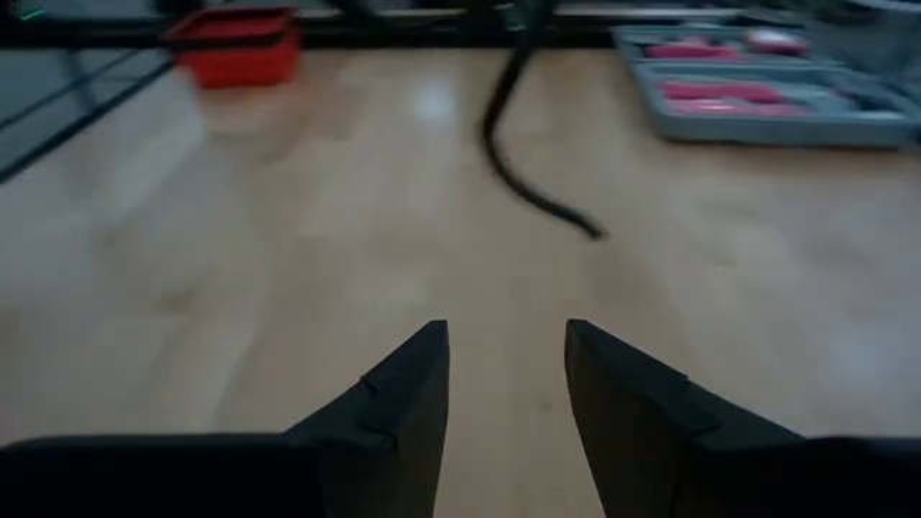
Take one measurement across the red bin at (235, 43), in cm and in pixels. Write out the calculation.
Actual size ≈ 11.8 cm
Edges: (176, 49), (298, 46)
Size in pixels = √((298 − 176)² + (49 − 46)²) = 122 px
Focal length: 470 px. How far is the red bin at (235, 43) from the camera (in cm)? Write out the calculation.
Distance = focal length × actual size / size in pixels = 470 × 11.8 / 122 = 45.5 cm
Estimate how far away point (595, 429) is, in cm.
8.7
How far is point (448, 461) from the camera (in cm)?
18.7
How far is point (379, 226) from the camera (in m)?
0.303
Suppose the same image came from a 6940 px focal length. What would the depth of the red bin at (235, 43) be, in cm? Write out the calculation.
Distance = focal length × actual size / size in pixels = 6940 × 11.8 / 122 = 671.2 cm
